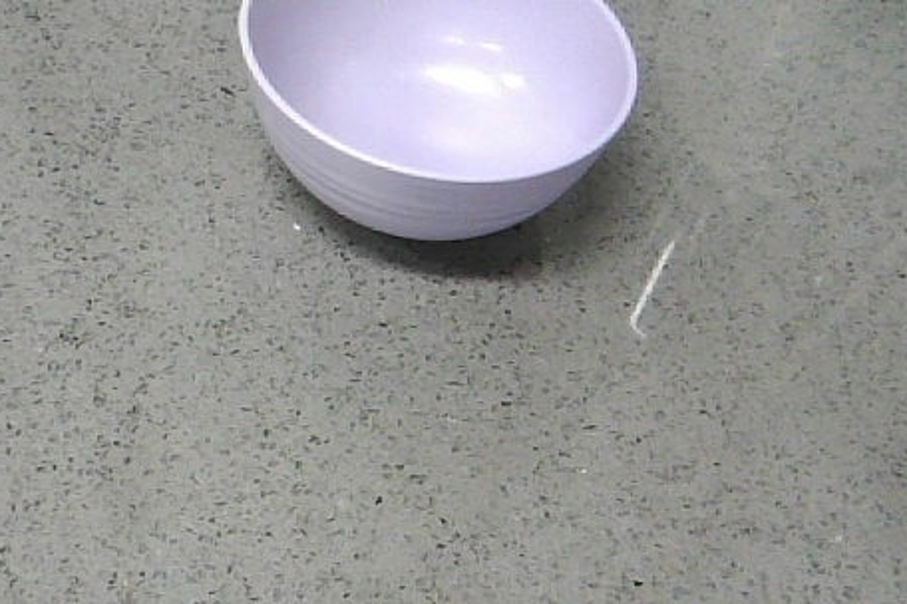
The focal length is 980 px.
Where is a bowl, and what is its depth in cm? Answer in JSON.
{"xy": [434, 118], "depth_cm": 38.2}
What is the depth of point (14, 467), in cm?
29.6
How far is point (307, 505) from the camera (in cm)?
30.0
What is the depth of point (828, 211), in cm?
39.7
